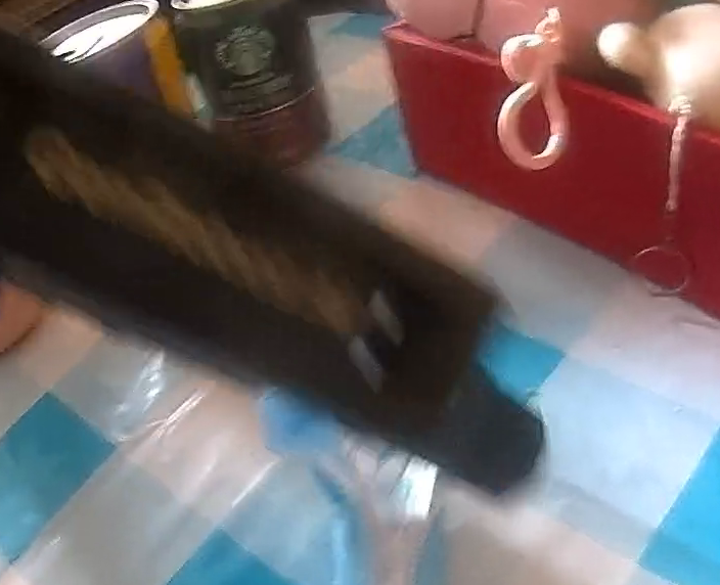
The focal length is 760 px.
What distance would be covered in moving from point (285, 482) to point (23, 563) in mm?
97

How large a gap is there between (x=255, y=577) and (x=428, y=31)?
0.201 metres

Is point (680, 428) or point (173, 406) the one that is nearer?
point (680, 428)

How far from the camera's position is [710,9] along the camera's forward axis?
211mm

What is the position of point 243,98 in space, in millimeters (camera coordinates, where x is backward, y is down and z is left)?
(-327, -86, 52)

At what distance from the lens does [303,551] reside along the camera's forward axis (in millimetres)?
207

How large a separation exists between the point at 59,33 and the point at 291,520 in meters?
0.197

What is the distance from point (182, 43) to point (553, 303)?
194mm

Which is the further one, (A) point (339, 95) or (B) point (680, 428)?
(A) point (339, 95)

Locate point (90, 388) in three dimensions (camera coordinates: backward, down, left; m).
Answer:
(-0.279, 0.032, 0.104)

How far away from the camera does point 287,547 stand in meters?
0.209

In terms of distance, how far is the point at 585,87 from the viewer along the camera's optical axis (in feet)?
0.746

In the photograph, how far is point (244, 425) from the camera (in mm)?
246

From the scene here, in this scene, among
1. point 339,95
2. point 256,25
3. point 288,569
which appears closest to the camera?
point 288,569

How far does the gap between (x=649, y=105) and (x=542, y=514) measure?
4.98 inches

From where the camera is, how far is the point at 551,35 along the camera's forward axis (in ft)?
0.764

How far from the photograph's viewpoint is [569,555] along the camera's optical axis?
187mm

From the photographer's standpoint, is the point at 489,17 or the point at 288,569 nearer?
the point at 288,569

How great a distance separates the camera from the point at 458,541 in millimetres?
198

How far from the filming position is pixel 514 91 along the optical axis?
9.91 inches

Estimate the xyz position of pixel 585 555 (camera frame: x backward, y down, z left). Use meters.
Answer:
(-0.186, 0.068, -0.059)

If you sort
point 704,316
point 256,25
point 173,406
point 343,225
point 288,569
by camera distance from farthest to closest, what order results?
point 256,25 > point 173,406 > point 704,316 > point 288,569 > point 343,225

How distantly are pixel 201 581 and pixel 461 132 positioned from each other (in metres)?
0.188
